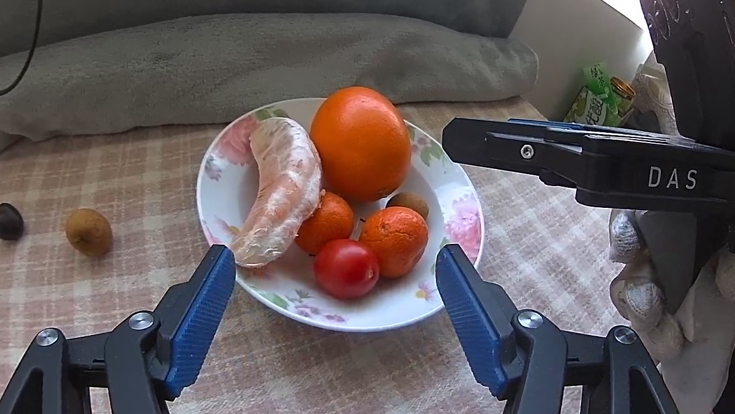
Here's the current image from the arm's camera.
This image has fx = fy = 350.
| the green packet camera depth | 58.4 centimeters |
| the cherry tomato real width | 3.2 centimeters |
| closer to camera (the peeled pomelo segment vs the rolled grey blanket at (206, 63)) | the peeled pomelo segment |
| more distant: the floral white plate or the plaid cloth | the floral white plate |
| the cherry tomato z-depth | 16.2 centimeters |
